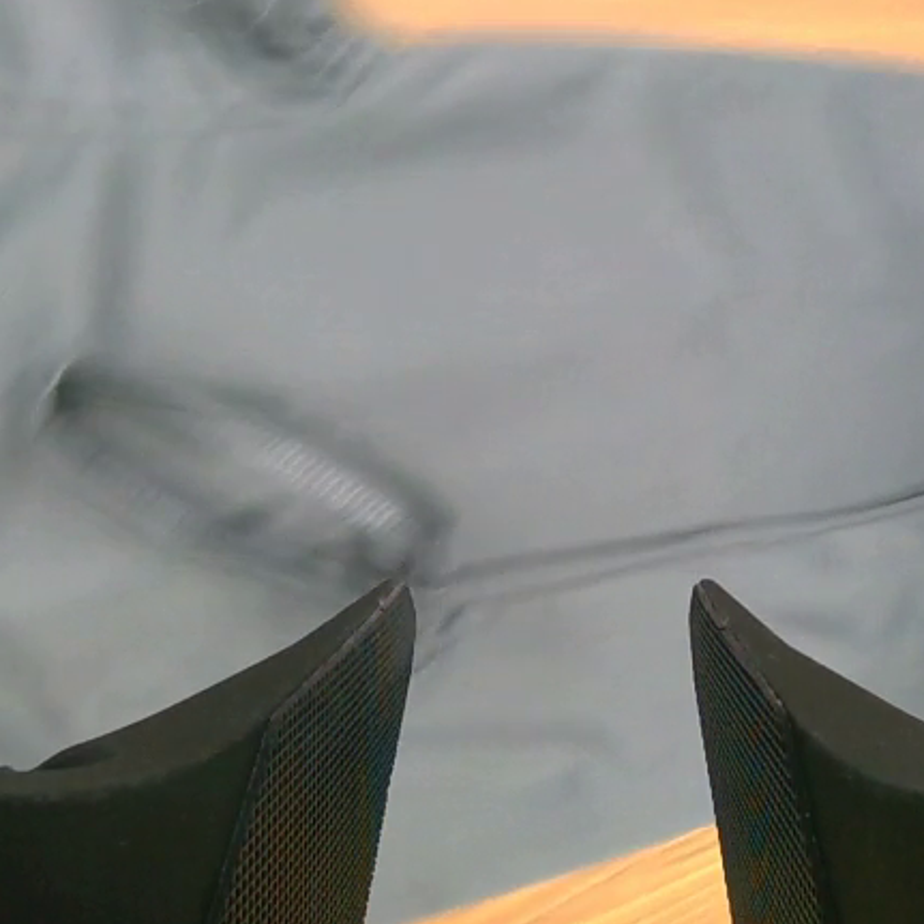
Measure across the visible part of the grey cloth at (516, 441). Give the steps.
Real size ≈ 30.4 cm
Edges: (516, 41), (516, 884)
Apparent size = 884 − 41 = 843 px
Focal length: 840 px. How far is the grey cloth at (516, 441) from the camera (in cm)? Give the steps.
Depth = focal length × real size / apparent size = 840 × 30.4 / 843 = 30.3 cm
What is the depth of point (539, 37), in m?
0.289
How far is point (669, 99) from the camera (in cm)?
31.2
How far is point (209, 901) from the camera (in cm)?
6.9
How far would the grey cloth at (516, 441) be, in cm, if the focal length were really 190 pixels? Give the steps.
Depth = focal length × real size / apparent size = 190 × 30.4 / 843 = 6.9 cm
